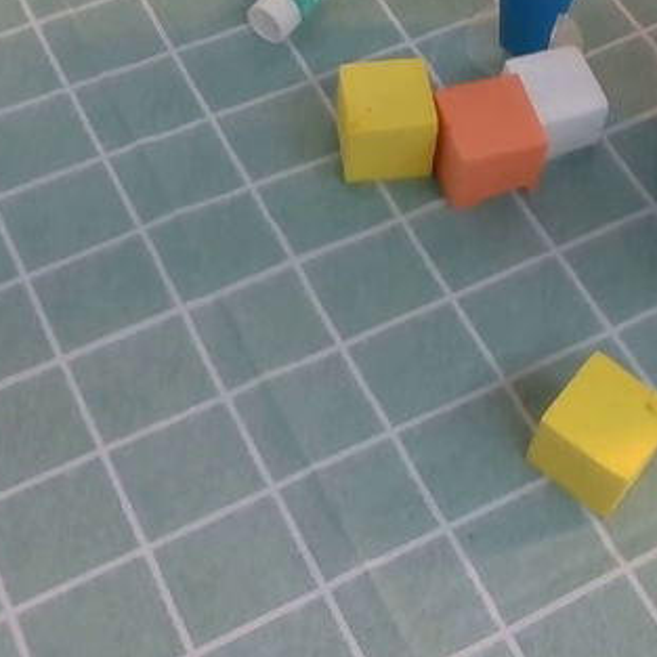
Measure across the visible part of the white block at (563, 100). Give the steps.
Actual size ≈ 4.4 cm
Endpoints: (539, 52), (587, 146)
Apparent size = √((587 - 539)² + (146 - 52)²) = 106 px
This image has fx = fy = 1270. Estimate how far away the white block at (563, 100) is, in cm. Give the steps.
Distance from the camera = focal length · actual size / apparent size = 1270 · 4.4 / 106 = 52.7 cm
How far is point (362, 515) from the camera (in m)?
0.447
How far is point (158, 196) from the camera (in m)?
0.516
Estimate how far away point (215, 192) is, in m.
0.517
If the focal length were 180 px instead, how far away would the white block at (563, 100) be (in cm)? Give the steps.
Distance from the camera = focal length · actual size / apparent size = 180 · 4.4 / 106 = 7.5 cm
